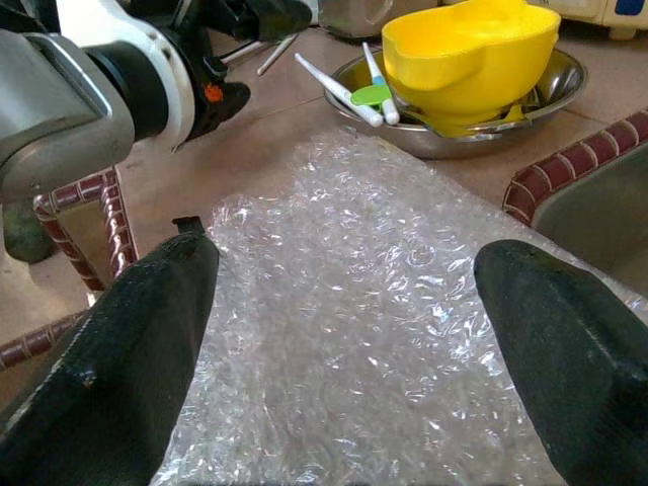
Operator: Depth check: which is nearer the camera, the bubble wrap near (354, 304) or the bowl near (456, 133)?
Robot: The bubble wrap sits closer.
Operator: the depth at the point at (475, 391)? A rough figure will do.
Robot: About 10 cm from the camera.
Operator: Compute the norm of the vector from the point at (475, 391) to the point at (536, 359). A rough figure will do.
Robot: I'd say 3 cm.
Operator: What is the depth value of the point at (604, 320)? A rough figure will do.
Robot: Depth: 6 cm.
